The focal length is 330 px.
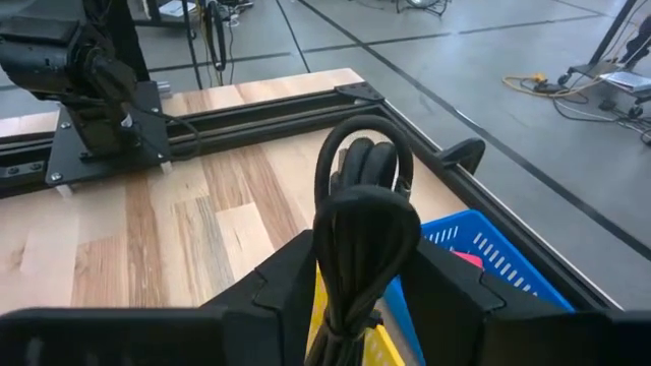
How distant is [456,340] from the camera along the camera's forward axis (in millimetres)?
69

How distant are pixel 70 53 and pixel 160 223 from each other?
17.1cm

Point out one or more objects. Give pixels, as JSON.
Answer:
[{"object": "coiled black cable", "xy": [358, 203]}]

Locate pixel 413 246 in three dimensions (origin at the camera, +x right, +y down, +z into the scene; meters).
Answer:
(0.023, 0.017, 0.089)

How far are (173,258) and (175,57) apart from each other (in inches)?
108.52

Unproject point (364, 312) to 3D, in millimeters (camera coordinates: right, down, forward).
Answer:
(11, 37, 95)

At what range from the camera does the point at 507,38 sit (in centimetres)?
341.7

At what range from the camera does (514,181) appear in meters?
1.788

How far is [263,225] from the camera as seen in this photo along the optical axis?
34.9 centimetres

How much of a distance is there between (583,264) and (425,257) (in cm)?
173.8

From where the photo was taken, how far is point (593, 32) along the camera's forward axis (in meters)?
3.533

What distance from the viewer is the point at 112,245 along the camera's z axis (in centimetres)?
32.0

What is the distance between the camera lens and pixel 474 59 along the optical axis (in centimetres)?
296.5

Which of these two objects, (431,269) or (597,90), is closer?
(431,269)

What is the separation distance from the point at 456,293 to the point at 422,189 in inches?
13.72

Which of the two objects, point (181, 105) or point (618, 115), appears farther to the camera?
point (618, 115)

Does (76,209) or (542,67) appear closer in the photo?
(76,209)

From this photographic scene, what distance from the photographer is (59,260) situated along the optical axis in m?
0.305
